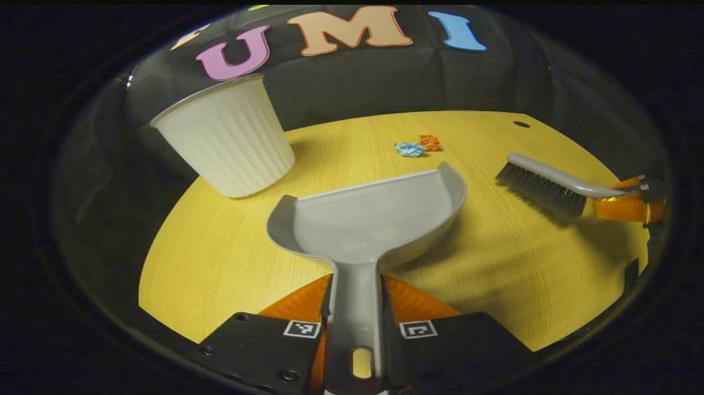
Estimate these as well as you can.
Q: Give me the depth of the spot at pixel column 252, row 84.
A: 24.4 cm
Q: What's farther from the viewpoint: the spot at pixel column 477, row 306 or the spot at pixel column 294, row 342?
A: the spot at pixel column 477, row 306
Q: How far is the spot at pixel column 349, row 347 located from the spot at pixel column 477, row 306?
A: 13.4 cm
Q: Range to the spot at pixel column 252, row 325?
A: 6.6 cm
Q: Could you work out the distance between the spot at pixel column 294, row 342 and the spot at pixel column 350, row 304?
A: 5.4 cm
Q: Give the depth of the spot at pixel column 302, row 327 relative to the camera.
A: 7.0 cm
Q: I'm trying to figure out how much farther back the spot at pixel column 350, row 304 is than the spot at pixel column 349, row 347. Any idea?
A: 3.0 cm
